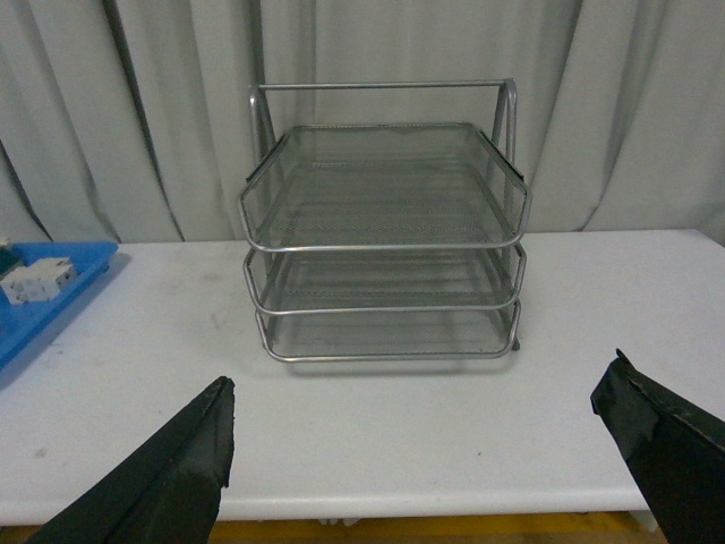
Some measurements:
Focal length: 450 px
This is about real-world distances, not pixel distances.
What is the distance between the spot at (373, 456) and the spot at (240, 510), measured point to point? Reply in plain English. A string stretched from the spot at (373, 456) to the spot at (240, 510) would measure 11.9 centimeters.
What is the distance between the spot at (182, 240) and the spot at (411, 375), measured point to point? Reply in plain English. A string stretched from the spot at (182, 240) to the spot at (411, 375) would measure 48.9 centimeters.
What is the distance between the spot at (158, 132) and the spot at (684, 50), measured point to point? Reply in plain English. A string stretched from the spot at (158, 132) to the spot at (684, 50) would measure 72.4 centimeters.
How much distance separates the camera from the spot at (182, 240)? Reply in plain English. In camera coordinates, the spot at (182, 240) has a depth of 77.2 centimeters.
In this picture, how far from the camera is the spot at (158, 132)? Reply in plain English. The z-distance from the camera to the spot at (158, 132) is 64.6 centimeters.
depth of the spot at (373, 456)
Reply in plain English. Along the camera's viewing axis, the spot at (373, 456) is 40.2 centimeters out.
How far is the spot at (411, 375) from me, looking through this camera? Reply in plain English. The spot at (411, 375) lies at roughly 48.9 centimeters from the camera.
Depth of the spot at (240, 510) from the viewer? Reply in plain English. The range from the camera to the spot at (240, 510) is 36.1 centimeters.
